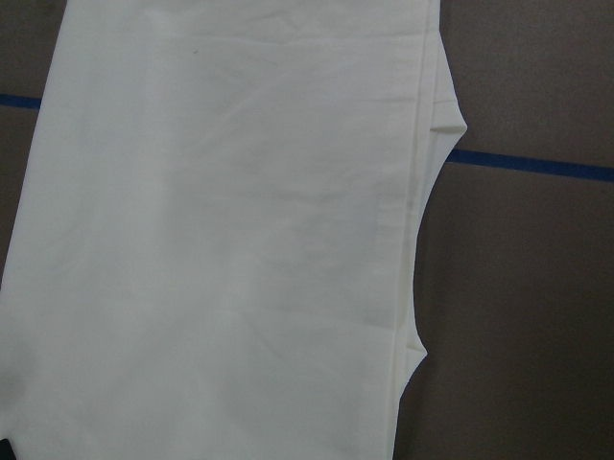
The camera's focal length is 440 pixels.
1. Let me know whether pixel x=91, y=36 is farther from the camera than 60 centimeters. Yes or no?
no
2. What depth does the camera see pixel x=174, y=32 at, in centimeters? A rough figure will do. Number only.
37
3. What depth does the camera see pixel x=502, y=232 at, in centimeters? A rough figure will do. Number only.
31
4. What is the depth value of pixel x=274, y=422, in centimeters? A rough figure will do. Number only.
31
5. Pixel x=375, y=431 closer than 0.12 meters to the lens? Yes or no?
no
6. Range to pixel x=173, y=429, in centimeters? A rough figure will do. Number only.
32
